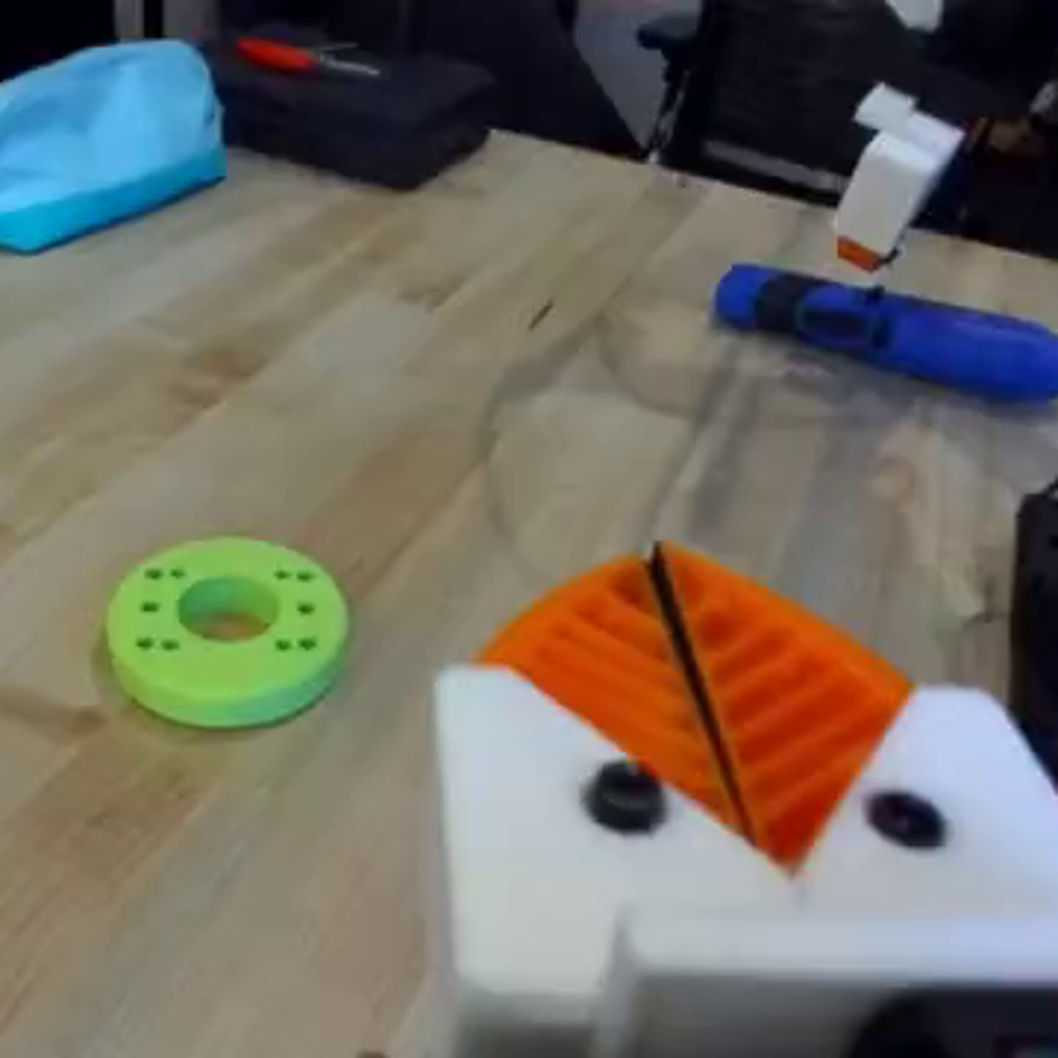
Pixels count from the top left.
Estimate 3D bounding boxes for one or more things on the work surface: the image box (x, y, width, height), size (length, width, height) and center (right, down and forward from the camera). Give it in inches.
- green plastic ring: [106, 538, 244, 191]; [3.3, 3.2, 0.8]; [-4.4, 1.6, 15.1] in

